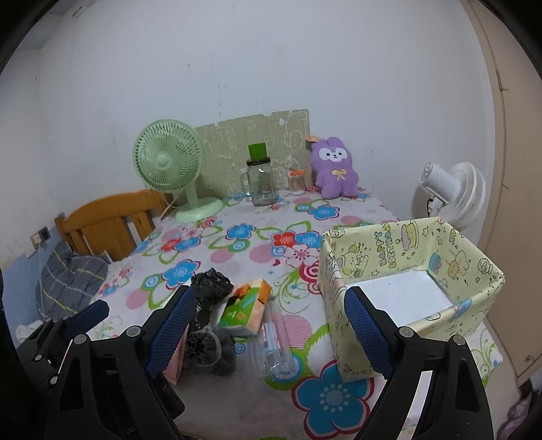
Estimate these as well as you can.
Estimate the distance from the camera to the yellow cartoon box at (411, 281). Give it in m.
0.257 m.
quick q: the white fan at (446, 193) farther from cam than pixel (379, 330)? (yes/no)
Yes.
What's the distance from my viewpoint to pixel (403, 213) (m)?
0.777 m.
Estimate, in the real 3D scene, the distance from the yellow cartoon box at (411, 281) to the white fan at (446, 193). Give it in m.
0.544 m.
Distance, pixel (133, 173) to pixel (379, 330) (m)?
0.944 m.
